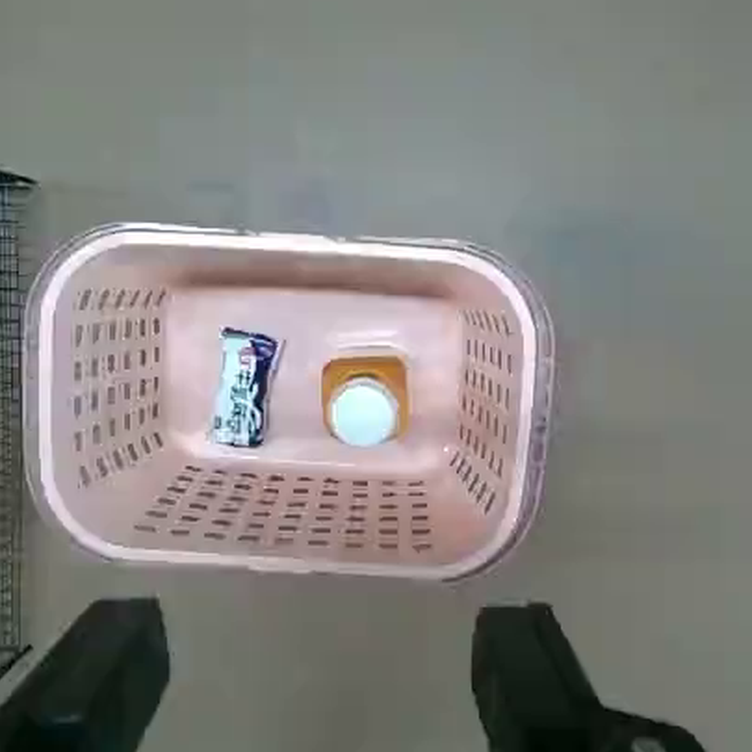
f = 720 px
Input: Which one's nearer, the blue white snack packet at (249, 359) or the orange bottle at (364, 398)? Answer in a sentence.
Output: The blue white snack packet at (249, 359) and the orange bottle at (364, 398) differ in depth, and the closer of them is the orange bottle.
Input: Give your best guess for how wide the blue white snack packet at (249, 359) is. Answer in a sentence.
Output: To grasp the blue white snack packet at (249, 359), the gripper must open about 3.6 cm.
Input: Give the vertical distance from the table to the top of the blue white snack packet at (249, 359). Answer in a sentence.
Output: Measured up from the table, the highest point of the blue white snack packet at (249, 359) is at 2.7 cm.
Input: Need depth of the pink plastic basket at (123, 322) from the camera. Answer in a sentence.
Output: The pink plastic basket at (123, 322) is at a depth of 49.6 cm.
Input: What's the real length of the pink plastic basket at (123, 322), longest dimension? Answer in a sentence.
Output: The estimate for the length of the pink plastic basket at (123, 322) is 30.0 cm.
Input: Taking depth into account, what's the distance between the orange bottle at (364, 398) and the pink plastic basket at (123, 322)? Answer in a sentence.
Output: The actual distance between the orange bottle at (364, 398) and the pink plastic basket at (123, 322) is close to 19.3 cm.
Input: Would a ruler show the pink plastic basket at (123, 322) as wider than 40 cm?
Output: nope
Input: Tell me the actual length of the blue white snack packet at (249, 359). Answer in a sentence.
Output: In the real world, the longest dimension of the blue white snack packet at (249, 359) is about 8.7 cm.
